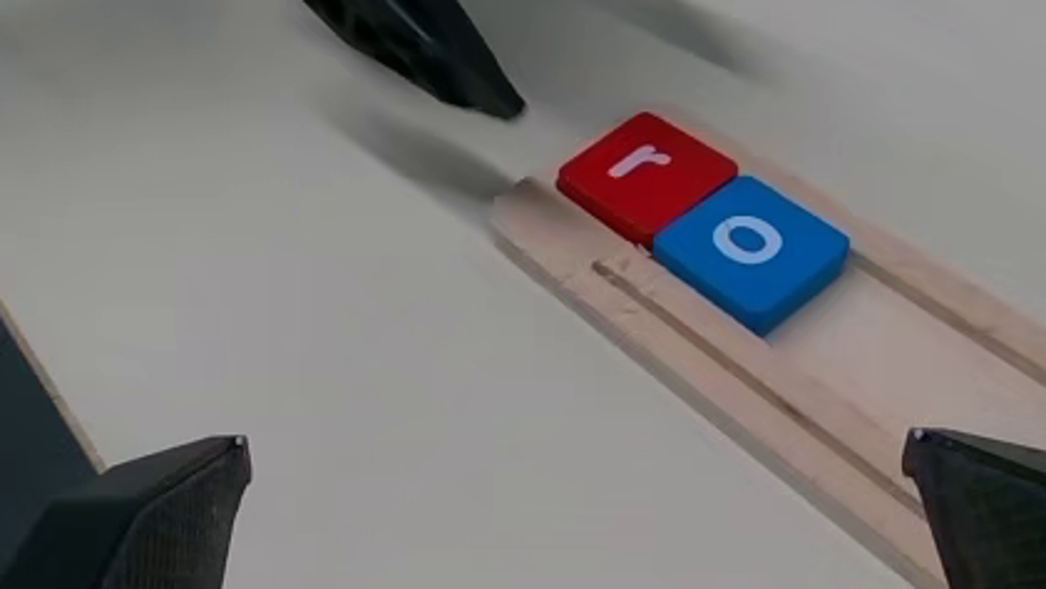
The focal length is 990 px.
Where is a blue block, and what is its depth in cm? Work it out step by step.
Position in the image: (751, 249)
Edges: (695, 208), (814, 294)
Size in the image = √((814 − 695)² + (294 − 208)²) = 147 px
True size ≈ 3.3 cm
Distance = focal length × true size / size in the image = 990 × 3.3 / 147 = 22.2 cm
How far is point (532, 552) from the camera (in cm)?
18.3
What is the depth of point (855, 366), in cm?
20.2
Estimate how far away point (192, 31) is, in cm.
29.5
